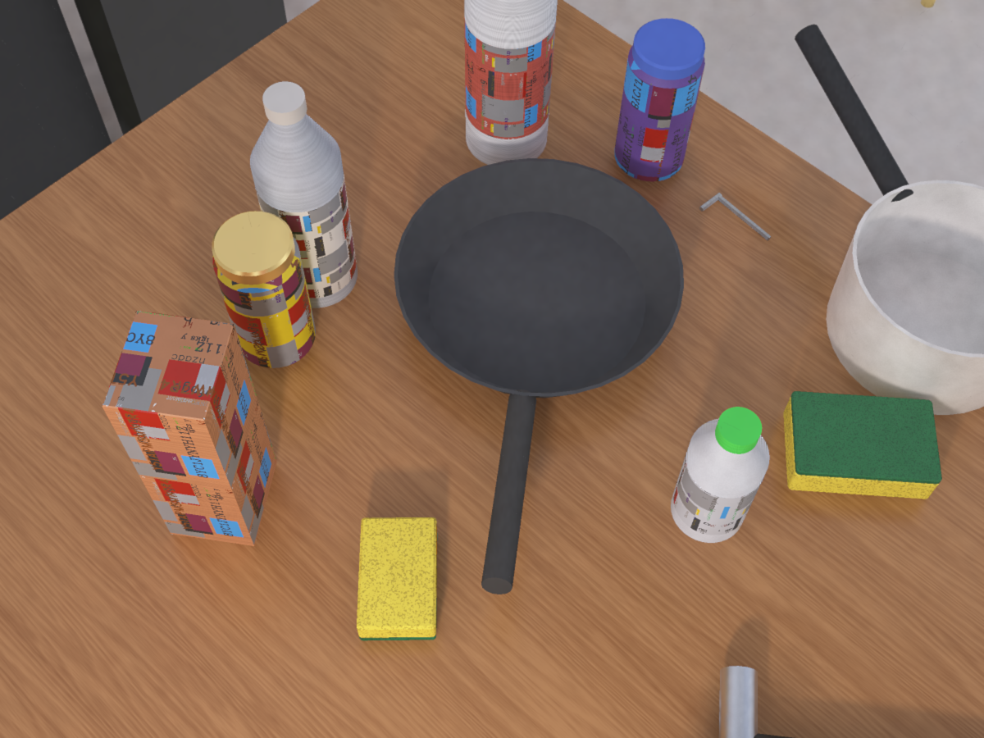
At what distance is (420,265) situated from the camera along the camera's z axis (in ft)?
3.454

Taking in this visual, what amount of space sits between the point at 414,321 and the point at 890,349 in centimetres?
37.6

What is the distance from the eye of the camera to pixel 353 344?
103.5cm

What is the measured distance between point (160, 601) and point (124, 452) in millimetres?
132

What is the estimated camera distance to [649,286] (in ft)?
3.467

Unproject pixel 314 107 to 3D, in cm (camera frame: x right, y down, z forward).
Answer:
(-16.8, -24.7, 116.9)

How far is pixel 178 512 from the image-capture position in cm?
90.5

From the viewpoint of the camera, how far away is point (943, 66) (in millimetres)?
2467

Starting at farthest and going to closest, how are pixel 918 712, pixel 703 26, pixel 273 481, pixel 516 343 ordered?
pixel 703 26, pixel 516 343, pixel 273 481, pixel 918 712

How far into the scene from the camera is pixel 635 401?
1.011 meters

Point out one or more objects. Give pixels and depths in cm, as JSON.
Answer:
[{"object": "bottle", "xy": [306, 192], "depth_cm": 92.2}, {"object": "jar", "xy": [264, 288], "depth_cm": 92.2}]

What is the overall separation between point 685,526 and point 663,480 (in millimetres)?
47

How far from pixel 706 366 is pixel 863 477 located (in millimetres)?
161

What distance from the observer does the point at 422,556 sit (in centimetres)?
91.1

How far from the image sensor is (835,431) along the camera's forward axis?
96.0 cm

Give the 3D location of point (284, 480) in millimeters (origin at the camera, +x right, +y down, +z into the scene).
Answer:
(-163, 87, 971)

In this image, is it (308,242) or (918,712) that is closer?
(918,712)

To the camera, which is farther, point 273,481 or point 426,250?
point 426,250
